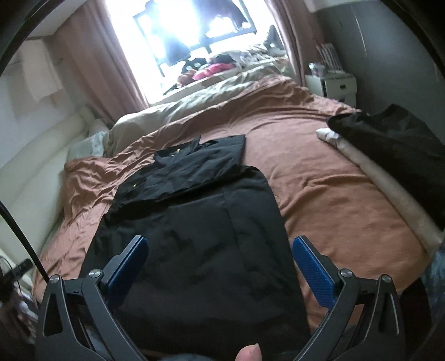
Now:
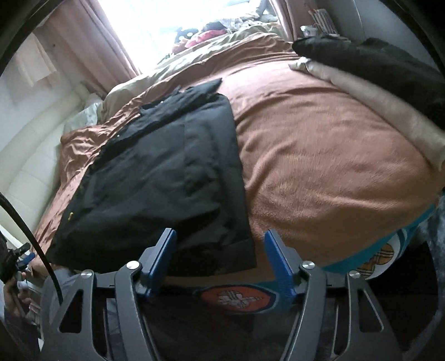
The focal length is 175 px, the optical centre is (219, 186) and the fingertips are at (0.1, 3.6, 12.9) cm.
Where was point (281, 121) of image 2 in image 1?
[322, 222]
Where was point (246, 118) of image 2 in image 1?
[292, 215]
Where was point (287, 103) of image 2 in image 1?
[326, 197]
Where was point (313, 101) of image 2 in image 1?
[347, 196]
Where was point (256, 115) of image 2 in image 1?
[300, 213]
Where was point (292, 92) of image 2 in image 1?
[328, 182]
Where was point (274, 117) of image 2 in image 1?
[317, 216]
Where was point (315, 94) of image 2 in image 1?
[349, 186]
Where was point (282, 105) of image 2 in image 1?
[322, 200]
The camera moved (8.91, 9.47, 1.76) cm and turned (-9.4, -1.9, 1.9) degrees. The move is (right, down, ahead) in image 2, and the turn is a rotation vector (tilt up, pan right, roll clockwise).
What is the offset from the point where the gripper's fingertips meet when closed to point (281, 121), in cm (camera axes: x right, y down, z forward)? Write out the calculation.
In image 1: (322, 222)
Lens distortion: too large to triangulate
Depth ~ 21.3 cm
Right of the camera ~ 8.3 cm
Down from the camera ~ -8.9 cm
From the fingertips = (right, down, depth) - fingertips = (8.3, -8.9, 21.3) - (0.1, 3.6, 12.9) = (8.2, -12.5, 8.4) cm
Is that point where the fingertips would close? no
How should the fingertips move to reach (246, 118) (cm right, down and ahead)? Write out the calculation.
In image 1: (292, 215)
Lens distortion: too large to triangulate
Depth ~ 24.9 cm
Right of the camera ~ 4.1 cm
Down from the camera ~ -10.4 cm
From the fingertips = (right, down, depth) - fingertips = (4.1, -10.4, 24.9) - (0.1, 3.6, 12.9) = (4.0, -14.0, 12.0) cm
Is that point where the fingertips would close? no
